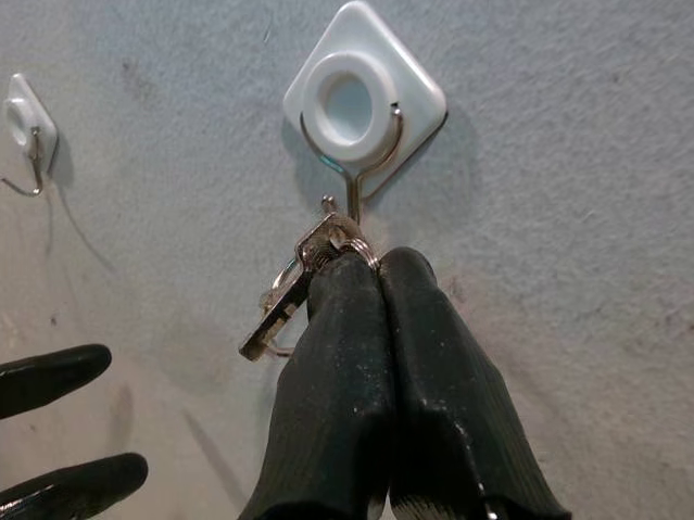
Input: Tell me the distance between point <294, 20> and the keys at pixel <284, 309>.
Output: roughly 0.088m
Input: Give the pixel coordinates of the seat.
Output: can't see any seat
